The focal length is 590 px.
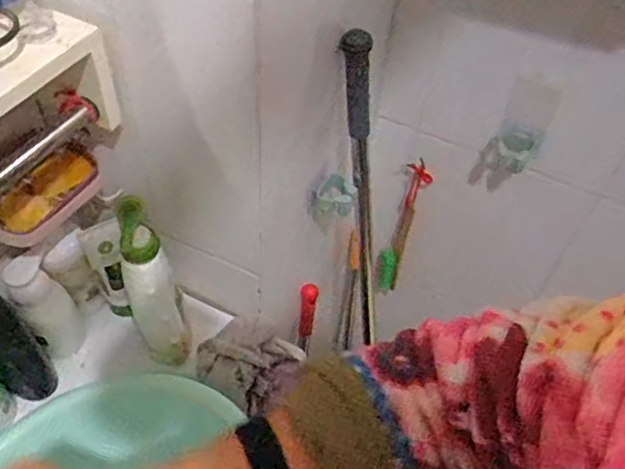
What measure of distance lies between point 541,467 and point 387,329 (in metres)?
0.83

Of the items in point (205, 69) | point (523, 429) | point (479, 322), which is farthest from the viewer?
point (205, 69)

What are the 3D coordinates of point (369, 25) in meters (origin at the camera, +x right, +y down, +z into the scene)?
(0.077, -0.285, 0.807)

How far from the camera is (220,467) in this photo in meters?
0.35

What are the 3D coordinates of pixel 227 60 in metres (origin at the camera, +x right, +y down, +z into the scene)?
(-0.071, -0.145, 0.494)

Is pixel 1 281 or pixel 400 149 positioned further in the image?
pixel 400 149

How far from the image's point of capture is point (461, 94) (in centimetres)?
73.0

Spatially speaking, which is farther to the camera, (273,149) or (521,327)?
(273,149)

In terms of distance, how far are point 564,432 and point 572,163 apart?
53.3cm

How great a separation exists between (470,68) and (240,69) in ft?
1.08

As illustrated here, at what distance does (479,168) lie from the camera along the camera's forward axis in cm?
83.1

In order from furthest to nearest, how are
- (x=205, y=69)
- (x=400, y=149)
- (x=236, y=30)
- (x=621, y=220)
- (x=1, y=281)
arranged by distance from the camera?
(x=400, y=149) > (x=621, y=220) > (x=1, y=281) > (x=205, y=69) > (x=236, y=30)

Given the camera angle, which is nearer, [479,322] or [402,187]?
[479,322]

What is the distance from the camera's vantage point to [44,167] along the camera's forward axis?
23.82 inches

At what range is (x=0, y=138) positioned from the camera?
553mm

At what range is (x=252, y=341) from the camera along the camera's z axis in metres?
0.66

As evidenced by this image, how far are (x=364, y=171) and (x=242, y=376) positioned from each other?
28.7 centimetres

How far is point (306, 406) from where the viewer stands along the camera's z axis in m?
0.36

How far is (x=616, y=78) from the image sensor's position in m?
0.64

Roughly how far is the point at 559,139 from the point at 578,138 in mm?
21

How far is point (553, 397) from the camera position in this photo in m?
0.30

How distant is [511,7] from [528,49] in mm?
59

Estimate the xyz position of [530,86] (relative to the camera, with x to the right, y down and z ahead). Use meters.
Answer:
(0.250, -0.170, 0.681)
